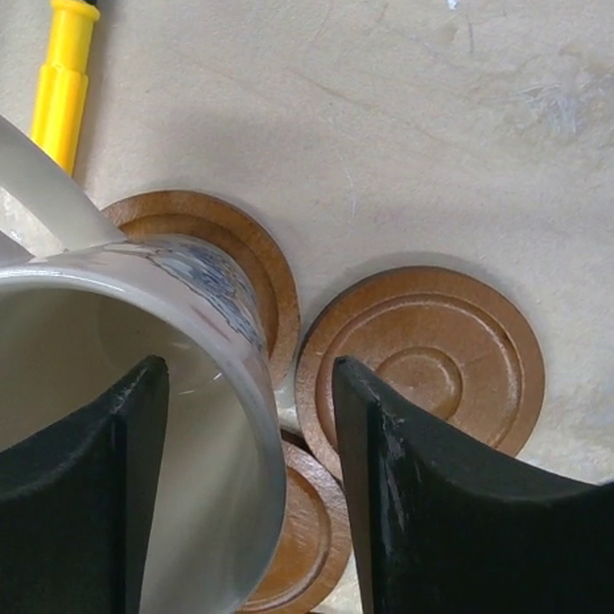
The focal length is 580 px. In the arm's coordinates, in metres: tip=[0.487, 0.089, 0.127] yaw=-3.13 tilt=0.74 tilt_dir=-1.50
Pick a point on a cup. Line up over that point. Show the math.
Cup: at (69, 376)
Going straight down, the gripper lands at: (250, 364)
Gap right in the picture ≈ -0.069 m
Gap up in the picture ≈ -0.018 m
Picture right, in the arm's axes = (cos(yaw), sin(yaw)) = (cos(-3.13), sin(-3.13)) = (-1.000, -0.012)
Picture up, in the arm's axes = (-sin(yaw), cos(yaw)) = (0.012, -1.000)
Move = gap right × picture right + gap up × picture up = -0.069 × (-1.000, -0.012) + (-0.018) × (0.012, -1.000) = (0.069, 0.019) m
Goal = tip + move = (0.487, 0.089) + (0.069, 0.019) = (0.556, 0.108) m
Length of the move = √(0.069² + 0.019²) = 0.072 m
Lined up already (within 0.02 m)? 0.072 ≥ 0.02, so no
